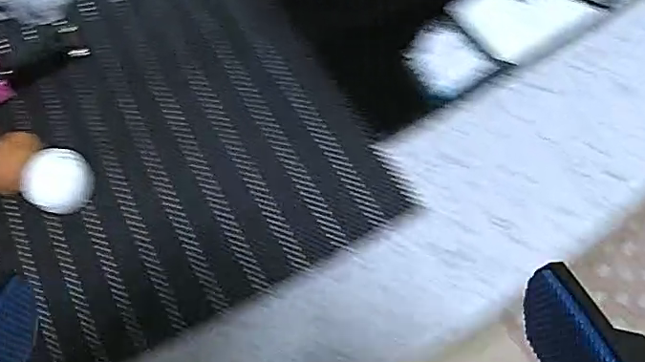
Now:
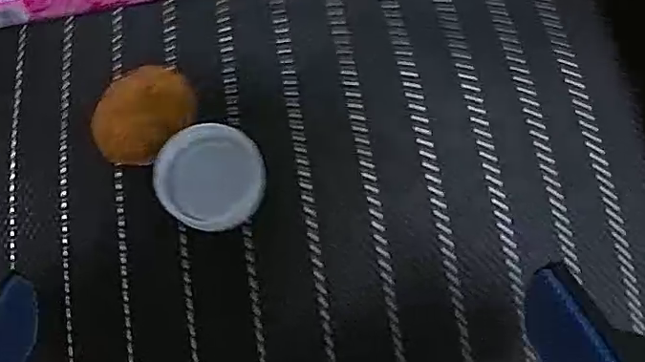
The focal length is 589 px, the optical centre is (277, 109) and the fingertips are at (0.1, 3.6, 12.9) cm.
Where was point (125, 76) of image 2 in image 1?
out of view
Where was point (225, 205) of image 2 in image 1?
[72, 196]
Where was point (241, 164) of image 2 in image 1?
[74, 171]
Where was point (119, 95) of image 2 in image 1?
out of view
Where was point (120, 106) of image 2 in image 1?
out of view
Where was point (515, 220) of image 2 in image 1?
[251, 159]
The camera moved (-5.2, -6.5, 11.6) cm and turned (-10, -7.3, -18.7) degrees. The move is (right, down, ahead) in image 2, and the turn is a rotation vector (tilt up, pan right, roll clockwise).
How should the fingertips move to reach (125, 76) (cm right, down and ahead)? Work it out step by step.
Same point in image 1: out of view, so can't triangulate
Estimated depth ≈ 18.8 cm
Right of the camera ≈ -5.0 cm
Down from the camera ≈ -1.1 cm
From the fingertips = (right, down, depth) − fingertips = (-5.0, -1.1, 18.8) − (0.1, 3.6, 12.9) = (-5.1, -4.7, 5.9) cm
Is that point where the fingertips would close? no
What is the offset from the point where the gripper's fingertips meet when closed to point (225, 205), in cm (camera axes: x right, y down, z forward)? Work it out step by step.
Same point in image 1: (72, 196)
Lens distortion: small
Without the rotation = (72, 196) rotated by (10, 7.3, 18.7) degrees = (152, 37)
Disparity in y = 37 − 205 = -168 px
Pixels from centre = 37 − 109 = -72 px
Depth = (focal length × move down − pixels from centre × move ahead) / disparity = (589 × (-6.5) − (-72) × 11.6) / (-168) = (-3828.5 − (-835.2)) / (-168) = -2993.3 / (-168) = 17.8 cm
Right of the camera = (x − centre x) × depth / focal length = (225 − 277) × 17.8 / 589 = -1.6 cm
Down from the camera = (y − centre y) × depth / focal length = (205 − 109) × 17.8 / 589 = 2.9 cm
From the fingertips = (right, down, depth) − fingertips = (-1.6, 2.9, 17.8) − (0.1, 3.6, 12.9) = (-1.7, -0.7, 4.9) cm
Is that point where the fingertips would close? no
